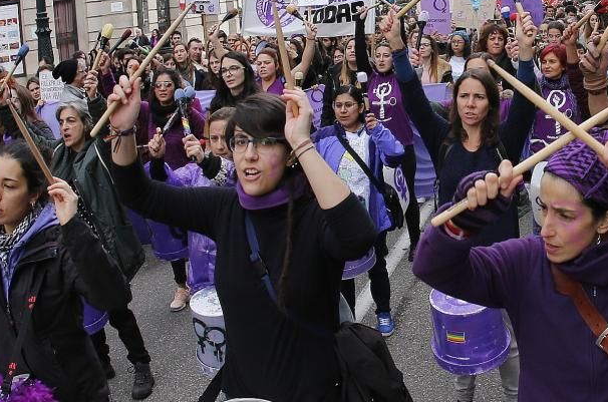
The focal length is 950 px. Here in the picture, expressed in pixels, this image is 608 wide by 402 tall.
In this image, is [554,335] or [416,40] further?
[416,40]

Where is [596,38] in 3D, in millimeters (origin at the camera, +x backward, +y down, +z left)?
(-9889, -1686, -3035)

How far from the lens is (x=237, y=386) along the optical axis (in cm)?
334

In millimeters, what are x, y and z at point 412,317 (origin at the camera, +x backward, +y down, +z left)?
(-6975, 857, -802)

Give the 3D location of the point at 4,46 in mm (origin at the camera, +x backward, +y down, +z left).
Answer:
(-12143, -1910, 3711)

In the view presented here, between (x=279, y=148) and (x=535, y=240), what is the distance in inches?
33.8

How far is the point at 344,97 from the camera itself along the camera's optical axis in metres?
6.45

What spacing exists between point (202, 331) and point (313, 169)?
2.11 meters

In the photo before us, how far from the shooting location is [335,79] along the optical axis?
10.3 m

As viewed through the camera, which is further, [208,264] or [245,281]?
[208,264]

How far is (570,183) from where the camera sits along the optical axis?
2558 mm

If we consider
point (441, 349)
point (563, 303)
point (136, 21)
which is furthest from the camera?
point (136, 21)

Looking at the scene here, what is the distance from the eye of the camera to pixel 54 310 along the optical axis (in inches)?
141

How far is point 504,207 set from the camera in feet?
8.25

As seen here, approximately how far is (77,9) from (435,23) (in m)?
16.1

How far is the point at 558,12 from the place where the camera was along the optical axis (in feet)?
73.8

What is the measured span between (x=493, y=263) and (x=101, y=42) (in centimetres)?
396

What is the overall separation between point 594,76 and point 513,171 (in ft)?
13.7

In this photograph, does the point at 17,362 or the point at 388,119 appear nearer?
the point at 17,362

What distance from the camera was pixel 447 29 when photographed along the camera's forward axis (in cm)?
1573

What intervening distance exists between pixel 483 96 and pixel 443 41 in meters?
11.0

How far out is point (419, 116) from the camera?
5291mm

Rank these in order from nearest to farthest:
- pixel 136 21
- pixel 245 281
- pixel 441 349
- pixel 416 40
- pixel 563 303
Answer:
pixel 563 303 < pixel 245 281 < pixel 441 349 < pixel 416 40 < pixel 136 21
